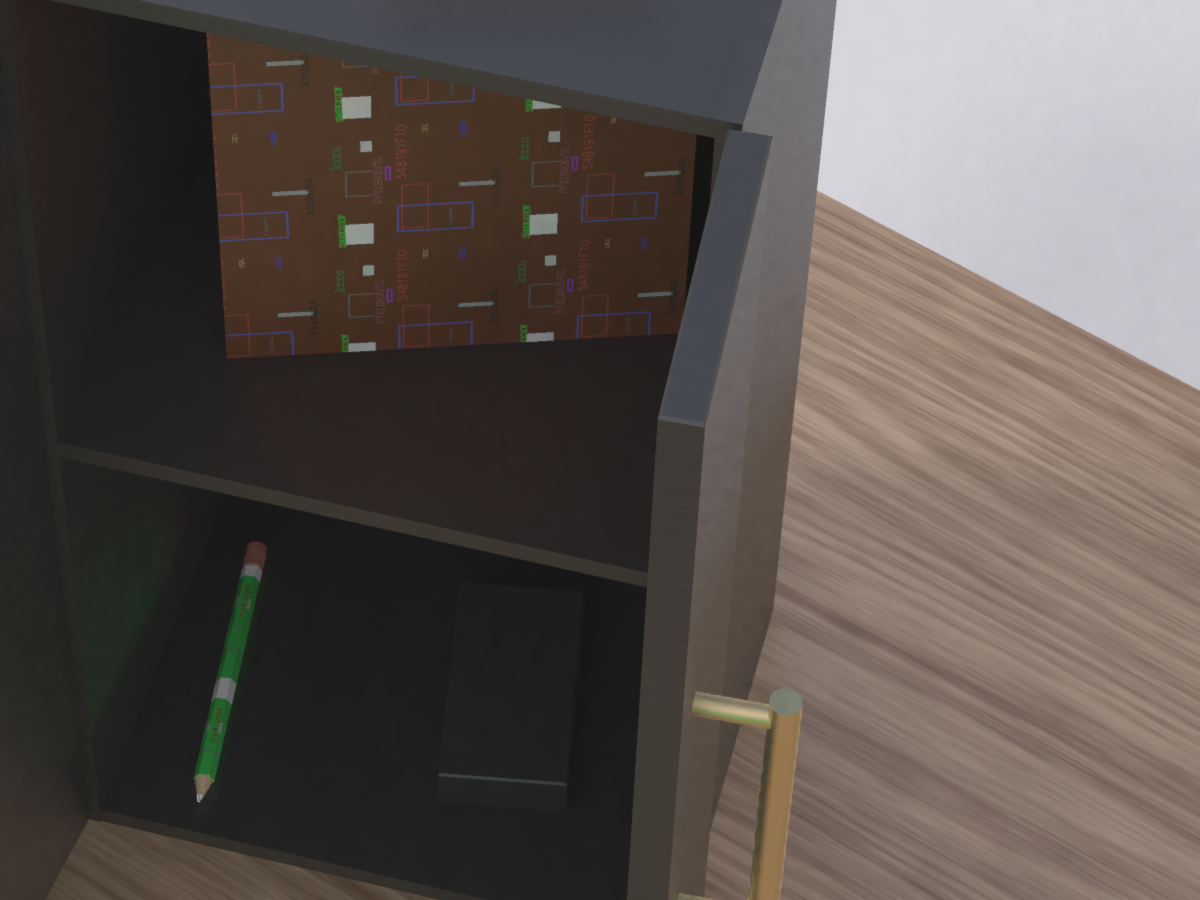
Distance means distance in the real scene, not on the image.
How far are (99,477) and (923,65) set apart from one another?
4.739ft

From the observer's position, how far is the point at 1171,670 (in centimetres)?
177.0

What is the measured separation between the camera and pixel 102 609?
1633mm

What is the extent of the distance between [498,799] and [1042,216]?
1.24 m

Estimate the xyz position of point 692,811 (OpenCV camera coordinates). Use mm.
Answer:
(32, 126, 1472)

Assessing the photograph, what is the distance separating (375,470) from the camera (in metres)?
1.51

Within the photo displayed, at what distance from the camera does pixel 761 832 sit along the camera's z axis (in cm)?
142.5

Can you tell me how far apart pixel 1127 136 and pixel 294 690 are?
1.30 m

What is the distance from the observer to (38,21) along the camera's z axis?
1.38 meters

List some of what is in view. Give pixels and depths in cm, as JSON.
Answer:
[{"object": "pencil", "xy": [229, 667], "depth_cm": 173.6}]

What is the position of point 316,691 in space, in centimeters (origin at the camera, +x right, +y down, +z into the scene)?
(-11.7, 10.0, 174.0)

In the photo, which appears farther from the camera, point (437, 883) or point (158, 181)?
point (437, 883)

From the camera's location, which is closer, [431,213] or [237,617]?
[431,213]

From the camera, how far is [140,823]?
1.70 metres

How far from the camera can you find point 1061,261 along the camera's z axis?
283.0 cm

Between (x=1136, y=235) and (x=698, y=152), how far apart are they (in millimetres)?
1312

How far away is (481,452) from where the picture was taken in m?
1.52

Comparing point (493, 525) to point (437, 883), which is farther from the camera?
point (437, 883)
